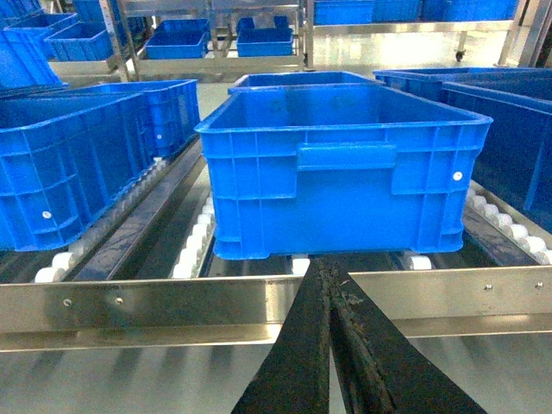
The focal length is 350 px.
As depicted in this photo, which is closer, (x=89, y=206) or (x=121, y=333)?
(x=121, y=333)

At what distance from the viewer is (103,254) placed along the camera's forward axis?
42.5cm

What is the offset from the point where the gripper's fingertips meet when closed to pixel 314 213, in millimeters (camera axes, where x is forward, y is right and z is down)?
(291, 26, -23)

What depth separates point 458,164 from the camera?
15.00 inches

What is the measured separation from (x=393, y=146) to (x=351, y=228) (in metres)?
0.105

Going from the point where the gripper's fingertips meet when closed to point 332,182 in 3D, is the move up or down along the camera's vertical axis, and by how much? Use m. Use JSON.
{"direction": "up", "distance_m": 0.057}

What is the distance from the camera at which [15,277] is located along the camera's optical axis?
475 mm

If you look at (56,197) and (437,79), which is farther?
(437,79)

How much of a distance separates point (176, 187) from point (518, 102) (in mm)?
593

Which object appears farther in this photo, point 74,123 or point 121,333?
point 74,123

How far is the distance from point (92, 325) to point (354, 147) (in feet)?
1.127

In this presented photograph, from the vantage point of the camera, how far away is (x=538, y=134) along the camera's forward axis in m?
0.487

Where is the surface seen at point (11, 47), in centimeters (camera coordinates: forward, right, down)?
(94.9, -75.0, -45.9)

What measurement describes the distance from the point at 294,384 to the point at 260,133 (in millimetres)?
315

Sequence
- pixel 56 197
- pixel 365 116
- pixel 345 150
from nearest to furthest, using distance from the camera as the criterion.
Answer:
pixel 345 150 < pixel 56 197 < pixel 365 116

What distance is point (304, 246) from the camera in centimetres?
41.3

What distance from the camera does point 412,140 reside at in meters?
0.364

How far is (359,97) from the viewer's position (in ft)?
2.503

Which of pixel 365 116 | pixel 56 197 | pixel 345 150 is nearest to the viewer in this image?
pixel 345 150

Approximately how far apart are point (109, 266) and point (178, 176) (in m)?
0.336

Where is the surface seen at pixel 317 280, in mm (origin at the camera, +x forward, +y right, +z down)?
(88, 9, 17)

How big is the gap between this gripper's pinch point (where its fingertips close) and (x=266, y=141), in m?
0.277

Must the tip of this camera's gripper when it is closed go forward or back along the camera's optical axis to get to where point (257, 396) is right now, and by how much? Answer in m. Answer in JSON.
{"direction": "back", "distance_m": 0.041}

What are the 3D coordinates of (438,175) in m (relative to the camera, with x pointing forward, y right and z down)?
(0.383, 0.172, -0.043)

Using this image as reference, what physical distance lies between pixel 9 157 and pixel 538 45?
1306 mm

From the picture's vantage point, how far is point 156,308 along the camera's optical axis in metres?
0.374

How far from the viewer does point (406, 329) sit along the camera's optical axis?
1.215 feet
